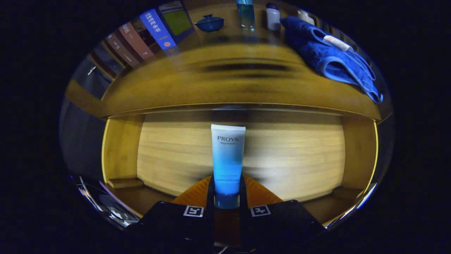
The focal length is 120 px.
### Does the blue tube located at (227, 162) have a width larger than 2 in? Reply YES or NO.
NO.

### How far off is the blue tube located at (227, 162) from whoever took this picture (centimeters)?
Approximately 10.4 cm.

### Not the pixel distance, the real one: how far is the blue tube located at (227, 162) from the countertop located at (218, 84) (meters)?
Approximately 0.083 m.

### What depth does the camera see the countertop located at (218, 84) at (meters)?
Approximately 0.100 m.

